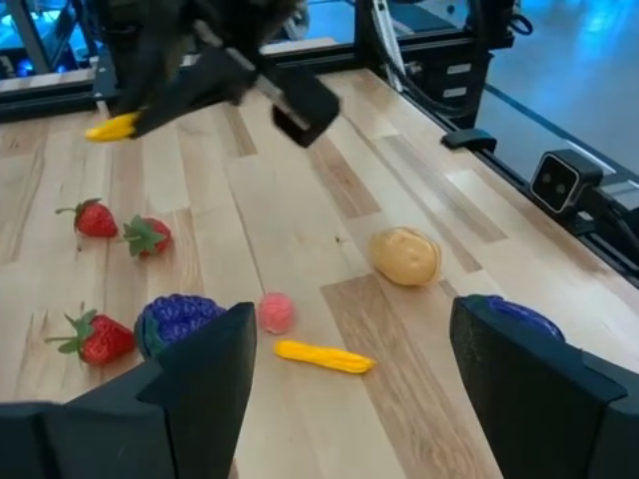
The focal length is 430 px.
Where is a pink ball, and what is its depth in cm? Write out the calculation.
Location: (276, 310)
Edge pixels: (276, 293), (276, 333)
Apparent size = 333 − 293 = 40 px
True size ≈ 2.8 cm
Distance from the camera = focal length × true size ÷ apparent size = 430 × 2.8 ÷ 40 = 30.1 cm
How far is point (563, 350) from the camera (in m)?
0.076
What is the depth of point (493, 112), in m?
2.564
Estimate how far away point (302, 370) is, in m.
0.287
